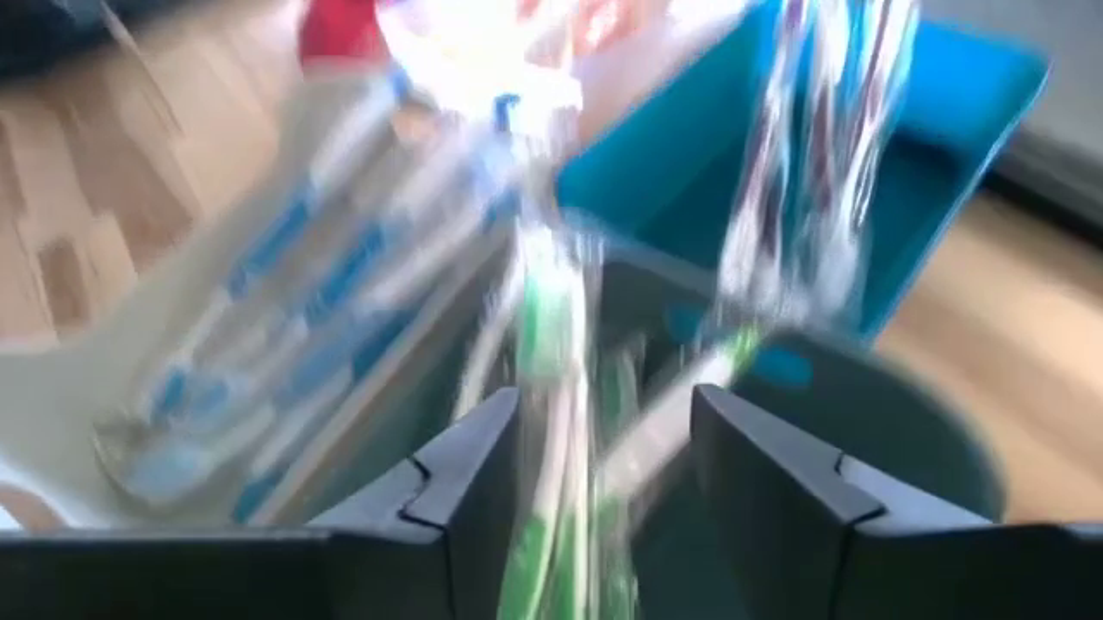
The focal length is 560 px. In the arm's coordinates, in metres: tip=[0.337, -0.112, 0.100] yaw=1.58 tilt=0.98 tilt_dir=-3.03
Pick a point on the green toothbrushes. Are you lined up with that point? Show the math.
Green toothbrushes: at (552, 343)
Going straight down, the gripper lands at: (629, 475)
Offset right in the picture ≈ -0.018 m
Offset up in the picture ≈ 0.033 m
Picture right, in the arm's axes = (cos(yaw), sin(yaw)) = (cos(1.58), sin(1.58)) = (-0.009, 1.000)
Picture up, in the arm's axes = (-sin(yaw), cos(yaw)) = (-1.000, -0.009)
Move = offset right × picture right + offset up × picture up = -0.018 × (-0.009, 1.000) + 0.033 × (-1.000, -0.009) = (-0.033, -0.018) m
Target = tip + move = (0.337, -0.112) + (-0.033, -0.018) = (0.304, -0.130) m
Length of the move = √((-0.033)² + (-0.018)²) = 0.038 m
Lined up (within 0.02 m)? 0.038 ≥ 0.02, so no
